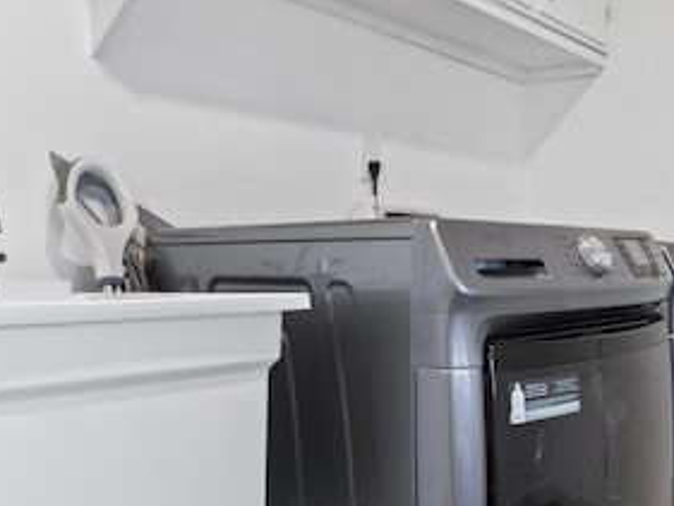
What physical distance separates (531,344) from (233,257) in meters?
0.48

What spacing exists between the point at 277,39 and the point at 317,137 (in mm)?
242

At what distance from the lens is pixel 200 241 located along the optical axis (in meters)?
1.35

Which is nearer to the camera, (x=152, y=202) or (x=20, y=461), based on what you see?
(x=20, y=461)

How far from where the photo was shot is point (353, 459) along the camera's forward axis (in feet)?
3.56

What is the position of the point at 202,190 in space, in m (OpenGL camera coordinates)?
(-0.27, 0.13, -1.74)

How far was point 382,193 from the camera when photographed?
83.6 inches

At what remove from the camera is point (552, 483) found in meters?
1.07

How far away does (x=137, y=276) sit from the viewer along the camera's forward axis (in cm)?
143

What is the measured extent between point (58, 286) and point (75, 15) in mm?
487

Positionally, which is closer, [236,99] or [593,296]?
[593,296]

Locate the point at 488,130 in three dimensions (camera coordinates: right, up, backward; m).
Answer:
(0.48, 0.39, -2.53)

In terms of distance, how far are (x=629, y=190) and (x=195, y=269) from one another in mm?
1554

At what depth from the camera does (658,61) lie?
7.67 feet

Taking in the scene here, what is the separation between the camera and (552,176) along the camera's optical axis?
2594 millimetres

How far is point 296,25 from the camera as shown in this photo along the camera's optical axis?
192cm

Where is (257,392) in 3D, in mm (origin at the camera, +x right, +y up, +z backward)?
(-93, -172, -1013)

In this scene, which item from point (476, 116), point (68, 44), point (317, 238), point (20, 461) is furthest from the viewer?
point (476, 116)

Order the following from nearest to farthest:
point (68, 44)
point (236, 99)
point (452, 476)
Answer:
point (452, 476), point (68, 44), point (236, 99)

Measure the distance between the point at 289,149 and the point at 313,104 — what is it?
0.14 metres

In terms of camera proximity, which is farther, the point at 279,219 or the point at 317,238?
the point at 279,219

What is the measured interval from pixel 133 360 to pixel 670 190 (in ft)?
6.23

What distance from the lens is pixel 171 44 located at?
1682 mm
